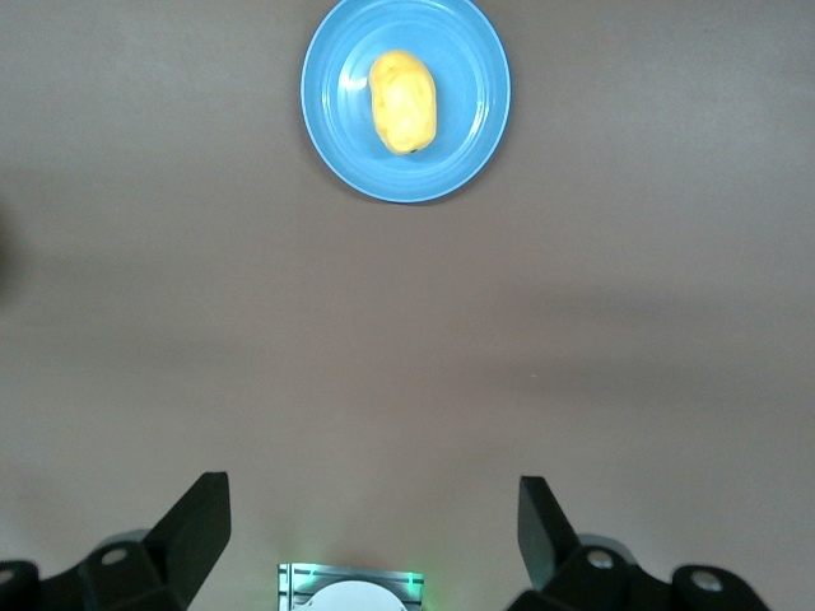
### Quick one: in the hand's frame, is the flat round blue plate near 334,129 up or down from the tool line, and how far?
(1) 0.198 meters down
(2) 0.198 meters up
2

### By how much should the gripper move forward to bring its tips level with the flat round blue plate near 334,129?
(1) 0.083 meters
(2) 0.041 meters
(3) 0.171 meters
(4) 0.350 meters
4

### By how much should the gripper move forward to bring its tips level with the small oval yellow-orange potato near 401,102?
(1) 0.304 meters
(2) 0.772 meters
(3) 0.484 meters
1

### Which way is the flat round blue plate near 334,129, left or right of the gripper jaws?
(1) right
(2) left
2

